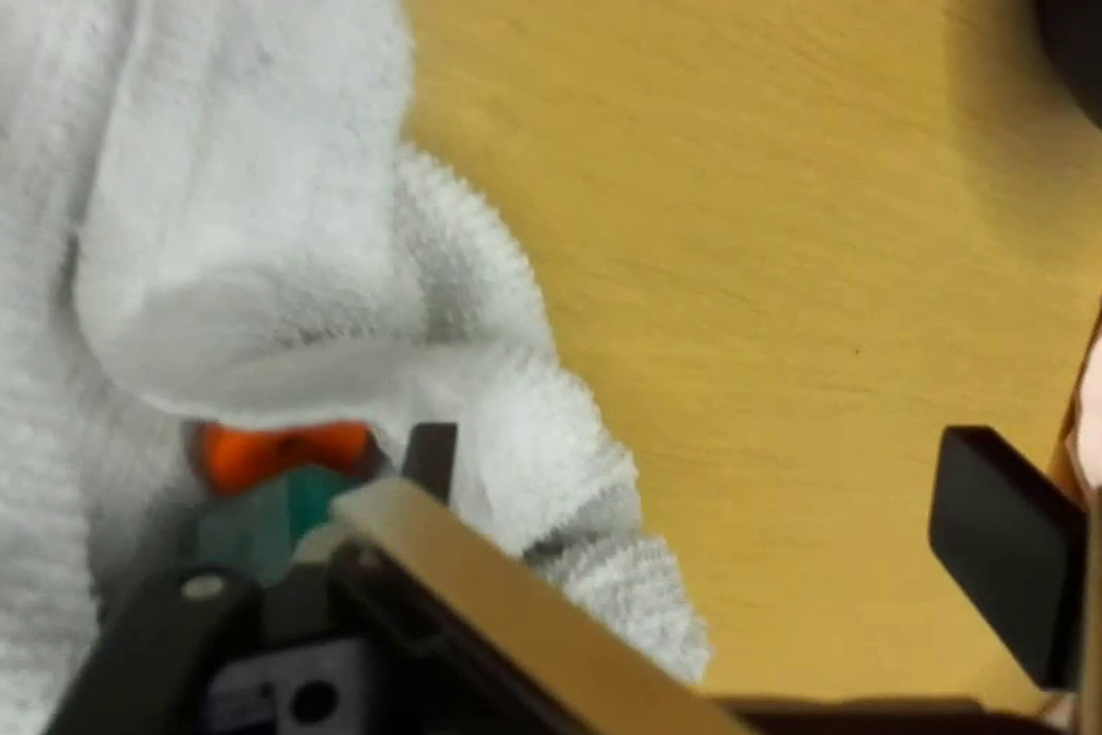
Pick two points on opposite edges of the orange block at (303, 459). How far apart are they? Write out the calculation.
True size ≈ 3.7 cm
Opposite edges: (201, 459), (367, 459)
Size in pixels = 367 - 201 = 166 px
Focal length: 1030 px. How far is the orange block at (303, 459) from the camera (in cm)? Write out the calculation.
Depth = focal length · true size / size in pixels = 1030 · 3.7 / 166 = 23.0 cm
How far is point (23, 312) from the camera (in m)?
0.173
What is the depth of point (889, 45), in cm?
32.2
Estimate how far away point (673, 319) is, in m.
0.309
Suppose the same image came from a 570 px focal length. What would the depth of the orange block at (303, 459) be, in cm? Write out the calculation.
Depth = focal length · true size / size in pixels = 570 · 3.7 / 166 = 12.7 cm
